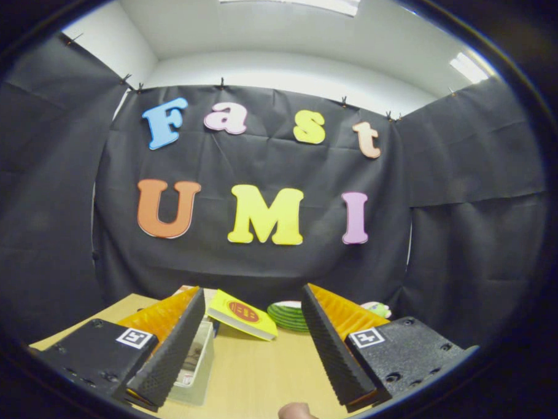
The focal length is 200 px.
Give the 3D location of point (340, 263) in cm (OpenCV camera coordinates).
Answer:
(32.0, 31.4, 96.7)

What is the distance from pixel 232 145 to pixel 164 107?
51.0 centimetres

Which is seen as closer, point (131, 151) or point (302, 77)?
point (131, 151)

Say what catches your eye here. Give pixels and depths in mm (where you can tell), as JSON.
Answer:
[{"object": "yellow book", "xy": [242, 313], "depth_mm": 576}, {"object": "green-striped plate", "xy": [289, 317], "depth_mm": 609}, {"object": "white storage box", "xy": [198, 368]}, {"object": "pale wooden tabletop", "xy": [253, 378]}]

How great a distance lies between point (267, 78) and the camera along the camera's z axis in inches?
41.22

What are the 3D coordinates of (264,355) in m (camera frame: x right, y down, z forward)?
(-0.024, 0.503, 0.453)

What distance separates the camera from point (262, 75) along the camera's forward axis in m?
1.044

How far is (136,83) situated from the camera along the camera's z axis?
2.761 feet

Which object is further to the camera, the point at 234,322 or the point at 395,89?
the point at 395,89

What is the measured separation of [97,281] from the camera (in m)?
0.648

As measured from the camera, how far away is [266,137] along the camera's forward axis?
0.969 metres

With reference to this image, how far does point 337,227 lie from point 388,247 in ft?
1.270

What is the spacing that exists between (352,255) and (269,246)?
45.3cm

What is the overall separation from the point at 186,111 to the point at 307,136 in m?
0.681

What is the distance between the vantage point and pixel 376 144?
1116 mm

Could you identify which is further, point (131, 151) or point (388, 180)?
point (388, 180)

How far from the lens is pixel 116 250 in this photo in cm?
72.0

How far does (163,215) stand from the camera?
80.9 cm
